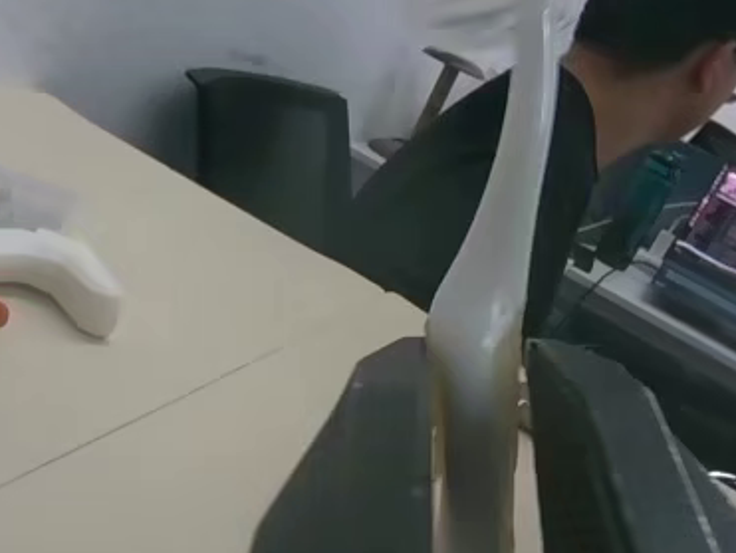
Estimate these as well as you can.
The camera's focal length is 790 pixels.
1. Give me the direct distance from the point at (675, 454) to the person at (665, 58). Give it in millimeters. Return JSON.
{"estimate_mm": 830}
2. what is distance of the point at (562, 30) to the camera
Give it in millimeters. Return JSON.
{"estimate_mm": 126}
3. From this vantage point, how far off is the person at (665, 58) in millimeters? Return JSON.
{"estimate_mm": 808}
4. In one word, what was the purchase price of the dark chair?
Indeterminable.
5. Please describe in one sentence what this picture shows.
A dark gripper holds a long, pale, translucent object beside a beige tabletop, while a person with short dark hair and black clothing faces away in the background.
6. Measure the straight-line distance from the point at (562, 30) to the point at (338, 454). Give it in millimeters. Return JSON.
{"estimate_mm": 85}
